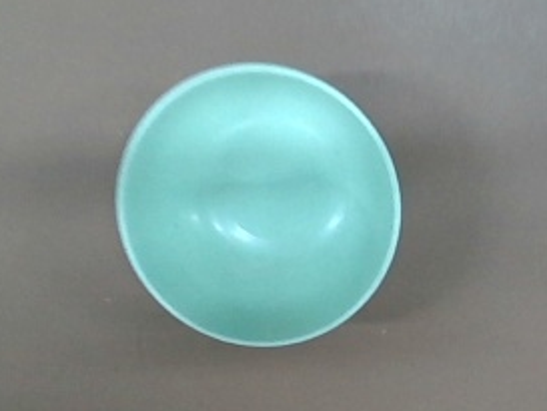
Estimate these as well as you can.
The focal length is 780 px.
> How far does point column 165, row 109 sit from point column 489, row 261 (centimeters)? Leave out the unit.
18.6
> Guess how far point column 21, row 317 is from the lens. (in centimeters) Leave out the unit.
45.2
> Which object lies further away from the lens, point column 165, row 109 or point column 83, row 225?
point column 83, row 225
